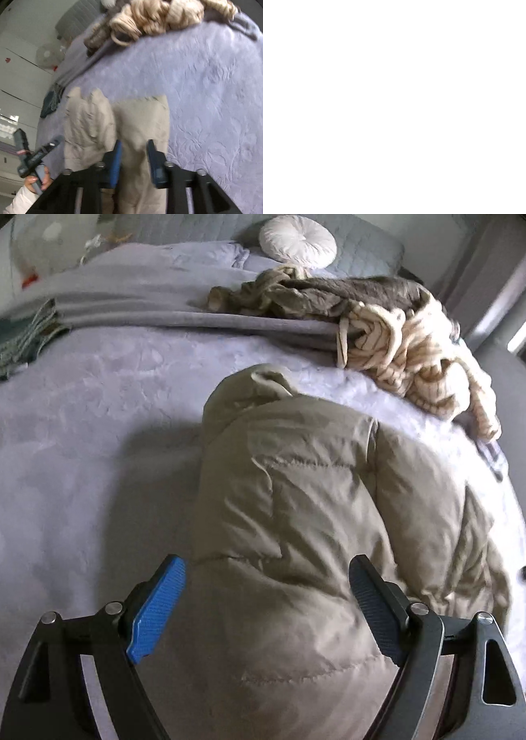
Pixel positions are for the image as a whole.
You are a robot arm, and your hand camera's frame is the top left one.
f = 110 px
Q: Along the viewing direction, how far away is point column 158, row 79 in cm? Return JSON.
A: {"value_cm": 28.8}
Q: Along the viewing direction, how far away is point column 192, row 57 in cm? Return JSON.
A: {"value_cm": 24.8}
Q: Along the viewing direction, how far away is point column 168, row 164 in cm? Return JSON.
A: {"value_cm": 7.4}
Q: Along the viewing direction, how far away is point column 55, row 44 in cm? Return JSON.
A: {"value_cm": 123.6}
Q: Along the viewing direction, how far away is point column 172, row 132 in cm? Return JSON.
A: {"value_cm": 21.7}
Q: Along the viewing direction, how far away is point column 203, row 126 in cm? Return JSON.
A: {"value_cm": 18.4}
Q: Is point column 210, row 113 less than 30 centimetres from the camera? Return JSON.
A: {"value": true}
